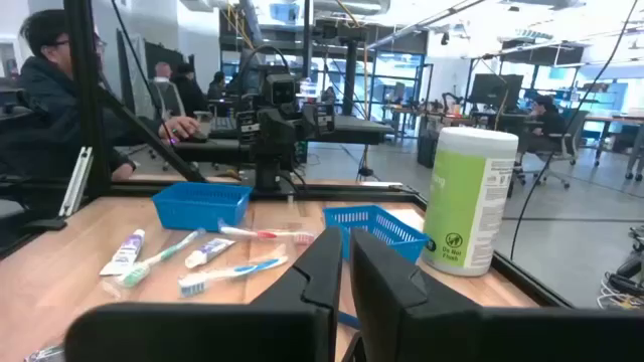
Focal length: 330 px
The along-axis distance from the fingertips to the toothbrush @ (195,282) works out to 23.7 centimeters.
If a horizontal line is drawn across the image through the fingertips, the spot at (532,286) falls below it.
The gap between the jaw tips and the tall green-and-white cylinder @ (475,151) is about 39.0 centimeters.
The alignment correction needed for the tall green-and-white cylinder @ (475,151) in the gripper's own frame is 19.9 centimeters to the right and 5.9 centimeters down.
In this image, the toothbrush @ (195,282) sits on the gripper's left.
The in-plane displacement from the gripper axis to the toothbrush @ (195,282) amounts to 16.4 centimeters to the left and 20.0 centimeters down.
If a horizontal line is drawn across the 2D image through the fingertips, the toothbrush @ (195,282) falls below it.
